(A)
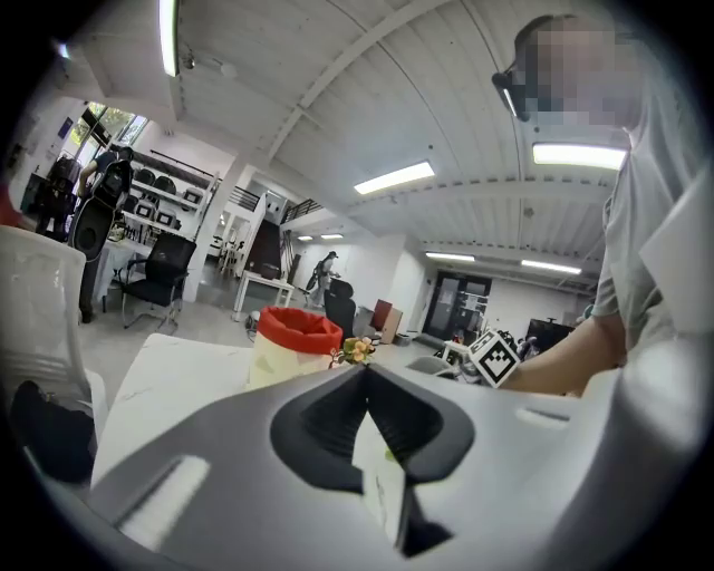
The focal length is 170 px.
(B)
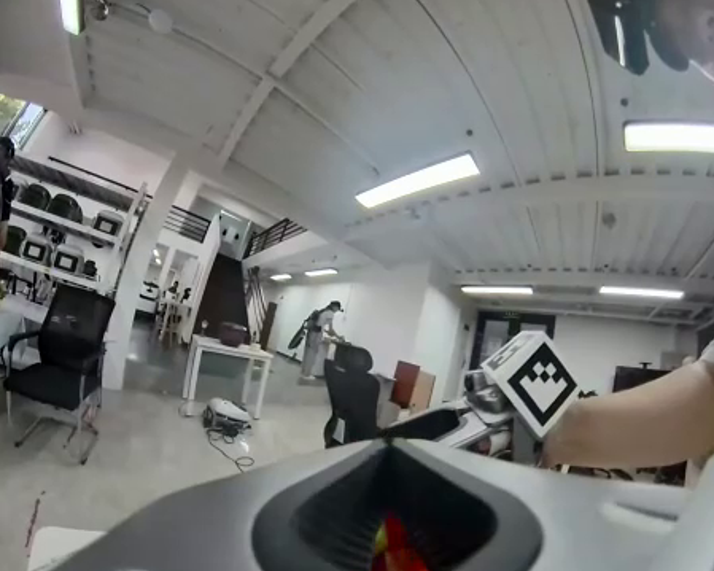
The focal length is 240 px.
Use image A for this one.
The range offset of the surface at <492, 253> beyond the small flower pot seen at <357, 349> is 2.70 m.
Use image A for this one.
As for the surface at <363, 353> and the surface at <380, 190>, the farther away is the surface at <380, 190>.
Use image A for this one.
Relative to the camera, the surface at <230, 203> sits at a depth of 6.11 m.
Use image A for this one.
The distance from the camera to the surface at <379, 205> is 3.09 m.
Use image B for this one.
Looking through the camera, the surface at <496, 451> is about 0.15 m away.
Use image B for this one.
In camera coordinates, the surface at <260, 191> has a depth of 3.10 m.
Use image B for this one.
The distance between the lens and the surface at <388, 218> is 3.23 m.
